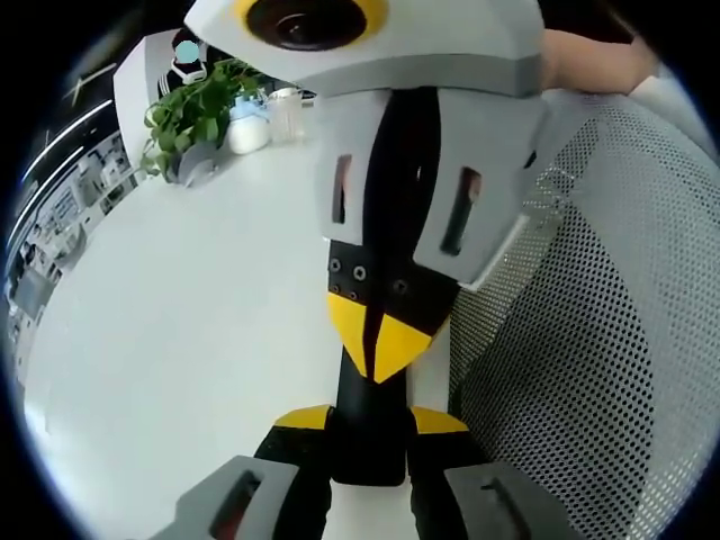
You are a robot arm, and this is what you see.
Is the spot at (221, 133) less than 0.8 m out from the lens? (yes/no)
yes

please estimate depth for the spot at (323, 191)
Answer in meters.
0.096

How much larger is the depth of the spot at (272, 165) than that of the spot at (358, 176), in meters?
0.319

Estimate how far from the lens the spot at (298, 108) is. Answer in meters.
0.459

